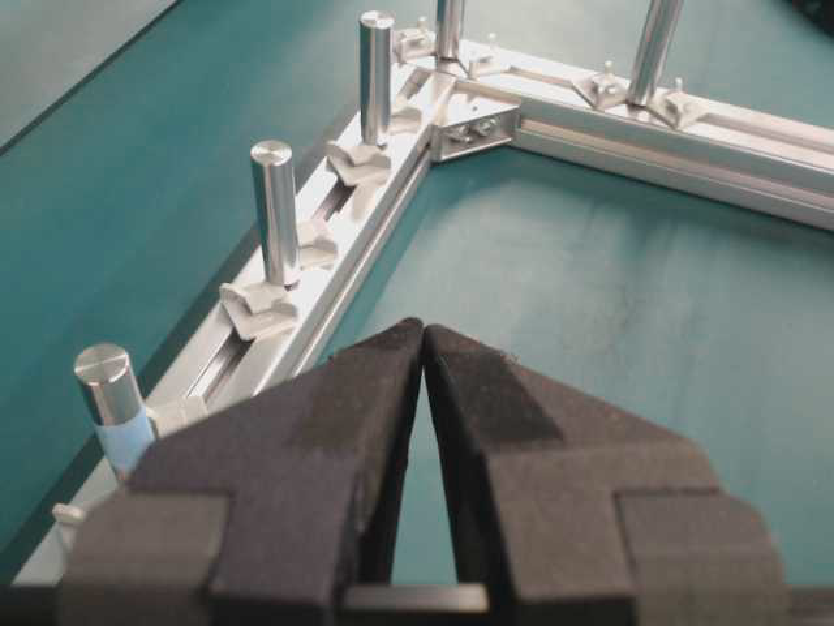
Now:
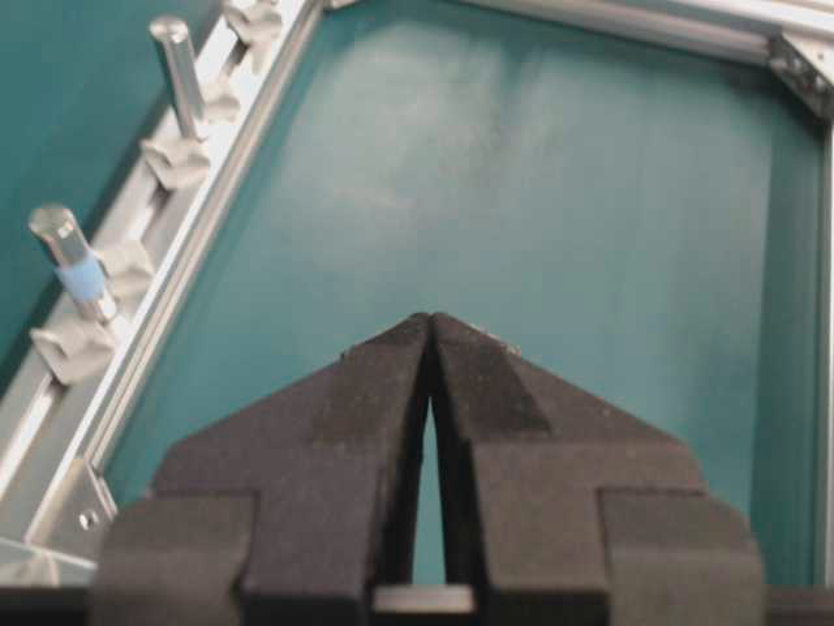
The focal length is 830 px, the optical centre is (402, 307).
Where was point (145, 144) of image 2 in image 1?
[224, 287]
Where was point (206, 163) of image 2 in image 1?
[293, 310]
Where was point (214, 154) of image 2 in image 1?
[302, 302]
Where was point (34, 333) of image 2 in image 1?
[60, 498]
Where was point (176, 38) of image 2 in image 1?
[277, 161]
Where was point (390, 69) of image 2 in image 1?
[502, 229]
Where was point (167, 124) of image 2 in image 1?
[252, 266]
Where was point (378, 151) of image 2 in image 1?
[488, 317]
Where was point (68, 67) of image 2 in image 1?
[147, 200]
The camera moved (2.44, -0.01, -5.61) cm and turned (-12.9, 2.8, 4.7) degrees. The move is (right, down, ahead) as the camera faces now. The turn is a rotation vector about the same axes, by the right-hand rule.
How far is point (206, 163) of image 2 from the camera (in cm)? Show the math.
Same point in image 1: (293, 310)
Lens distortion: small
Without the rotation = (293, 310) rotated by (12.9, -2.8, -4.7) degrees = (241, 131)
Disparity in x = 241 - 206 = 35 px
Pixels from centre = 241 - 402 = -161 px
Depth = (focal length * move right - pixels from centre * move ahead) / disparity = (830 * 2.44 - (-161) * (-5.61)) / 35 = (2025.2 - 903.21) / 35 = 1121.99 / 35 = 32.1 cm
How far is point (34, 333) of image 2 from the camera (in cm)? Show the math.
Same point in image 1: (60, 498)
Lens distortion: small
Without the rotation = (60, 498) rotated by (12.9, -2.8, -4.7) degrees = (32, 339)
Disparity in y = 339 - 333 = 6 px, too small to triangulate
Depth by eye ~ 27.3 cm
